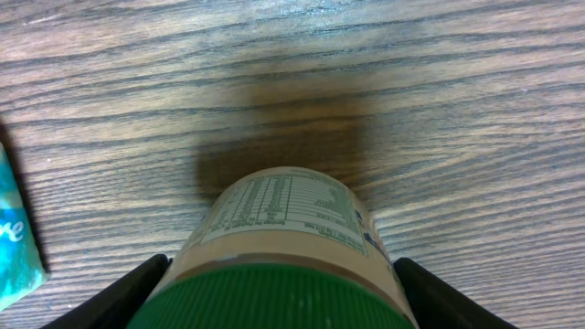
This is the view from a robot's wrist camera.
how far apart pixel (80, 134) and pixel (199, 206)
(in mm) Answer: Just about 53 mm.
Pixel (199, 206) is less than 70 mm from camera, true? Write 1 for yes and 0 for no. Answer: 0
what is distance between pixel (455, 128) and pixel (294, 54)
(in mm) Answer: 63 mm
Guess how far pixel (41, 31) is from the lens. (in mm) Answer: Depth: 103 mm.
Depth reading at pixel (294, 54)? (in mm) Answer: The camera is 101 mm from pixel (294, 54).
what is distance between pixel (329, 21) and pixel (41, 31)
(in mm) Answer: Straight line: 100 mm.
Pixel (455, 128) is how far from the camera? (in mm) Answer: Looks like 105 mm.
